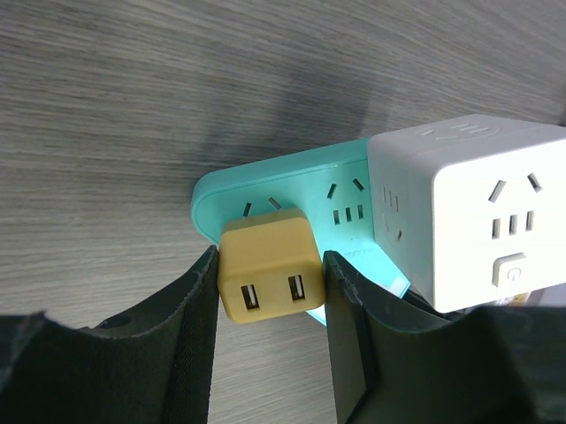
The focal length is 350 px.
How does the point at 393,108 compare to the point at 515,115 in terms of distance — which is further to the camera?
the point at 515,115

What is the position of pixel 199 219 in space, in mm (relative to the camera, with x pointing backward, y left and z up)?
(-163, 40, -3)

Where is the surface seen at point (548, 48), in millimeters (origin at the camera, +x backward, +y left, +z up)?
(-316, -244, 153)

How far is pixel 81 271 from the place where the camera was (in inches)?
6.77

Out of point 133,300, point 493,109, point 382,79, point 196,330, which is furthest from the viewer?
point 493,109

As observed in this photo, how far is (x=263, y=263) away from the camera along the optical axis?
128 millimetres

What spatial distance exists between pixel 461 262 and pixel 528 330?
0.295 ft

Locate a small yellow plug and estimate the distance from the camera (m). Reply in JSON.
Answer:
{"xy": [268, 274], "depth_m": 0.127}

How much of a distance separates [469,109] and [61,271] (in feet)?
1.019

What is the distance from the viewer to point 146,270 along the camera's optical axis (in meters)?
0.189

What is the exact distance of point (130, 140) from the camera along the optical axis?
16.4 centimetres

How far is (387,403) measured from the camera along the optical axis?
6.9 cm

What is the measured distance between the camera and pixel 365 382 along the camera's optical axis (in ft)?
0.250

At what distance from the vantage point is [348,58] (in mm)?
210

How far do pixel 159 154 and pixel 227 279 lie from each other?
0.082m

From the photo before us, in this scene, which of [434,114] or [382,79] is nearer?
[382,79]

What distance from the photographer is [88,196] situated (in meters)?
0.162
